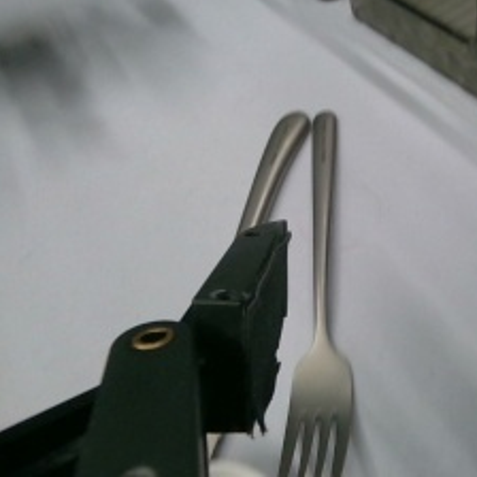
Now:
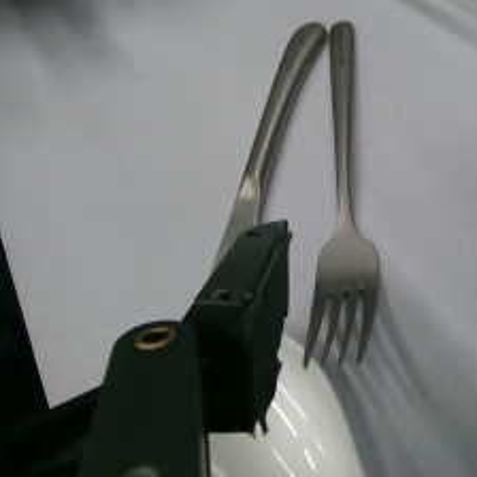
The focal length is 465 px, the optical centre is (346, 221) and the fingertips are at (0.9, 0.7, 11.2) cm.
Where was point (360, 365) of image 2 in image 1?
out of view
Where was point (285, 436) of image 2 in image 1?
out of view
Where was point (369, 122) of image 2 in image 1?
[348, 225]
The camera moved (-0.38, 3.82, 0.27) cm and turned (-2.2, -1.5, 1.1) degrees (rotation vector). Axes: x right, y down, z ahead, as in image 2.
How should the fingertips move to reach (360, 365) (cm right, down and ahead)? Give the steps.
Match in image 1: out of view, so can't triangulate
Depth ≈ 15.3 cm
Right of the camera = (x − centre x) × depth ÷ focal length = (360 − 346) × 15.3 ÷ 465 = 0.5 cm
Down from the camera = (y − centre y) × depth ÷ focal length = (365 − 221) × 15.3 ÷ 465 = 4.7 cm
Offset = (right, down, depth) − fingertips = (0.5, 4.7, 15.3) − (0.9, 0.7, 11.2) = (-0.4, 4.0, 4.1) cm
Between the fingers? no
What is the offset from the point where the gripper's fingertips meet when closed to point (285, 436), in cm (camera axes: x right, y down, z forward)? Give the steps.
Match in image 1: out of view, so can't triangulate
Depth ≈ 14.6 cm
Right of the camera = (x − centre x) × depth ÷ focal length = (285 − 346) × 14.6 ÷ 465 = -1.9 cm
Down from the camera = (y − centre y) × depth ÷ focal length = (436 − 221) × 14.6 ÷ 465 = 6.8 cm
Offset = (right, down, depth) − fingertips = (-1.9, 6.8, 14.6) − (0.9, 0.7, 11.2) = (-2.8, 6.1, 3.4) cm
Between the fingers? no
